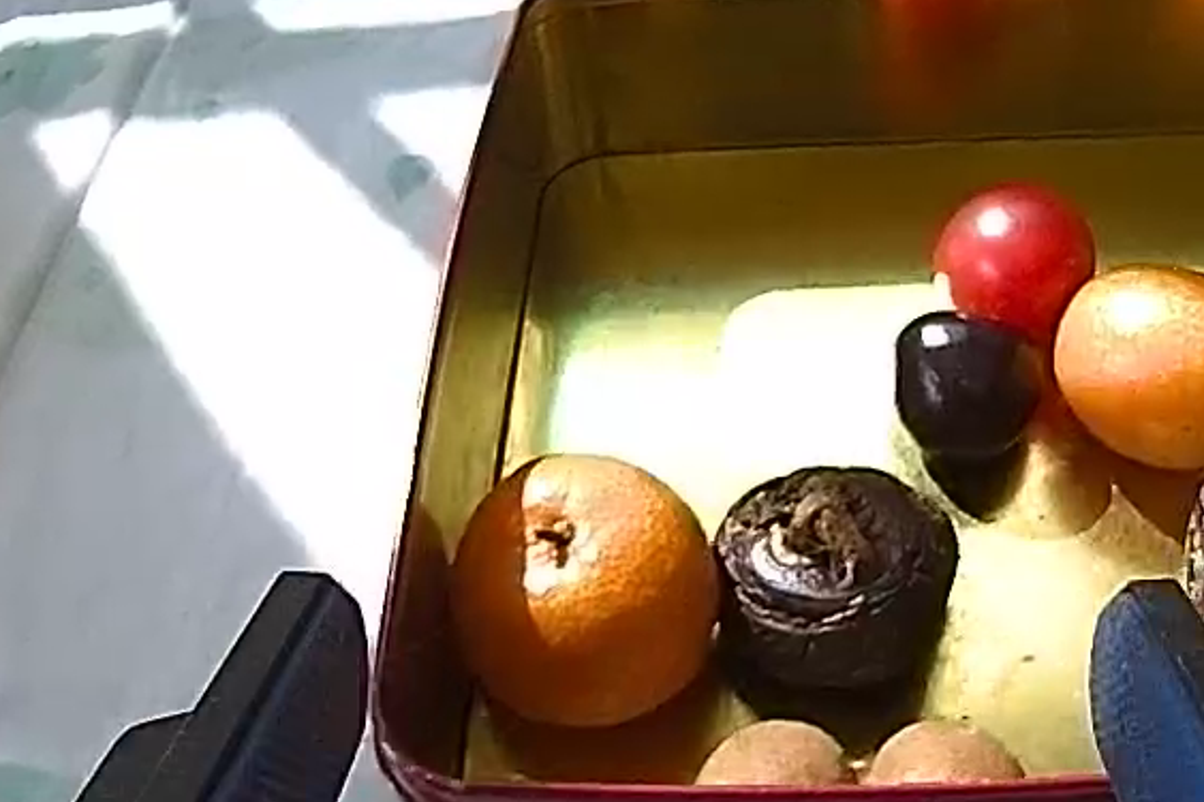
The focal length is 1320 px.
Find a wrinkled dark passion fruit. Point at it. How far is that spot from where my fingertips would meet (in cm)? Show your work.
Where the fingertips would meet: at (721, 587), depth ≈ 13.1 cm
Wrinkled dark passion fruit: at (828, 561), depth ≈ 19.0 cm
Forward = object depth - fingertip depth = 19.0 - 13.1 = 5.9 cm
Right of the fingertips ≈ 1.6 cm
Down from the fingertips ≈ 1.2 cm
Distance = sqrt(forward^2 + right^2 + down^2) = sqrt(5.9^2 + 1.6^2 + 1.2^2) = 6.2 cm
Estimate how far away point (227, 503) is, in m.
0.234
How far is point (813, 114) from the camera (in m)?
0.292
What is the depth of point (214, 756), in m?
0.084
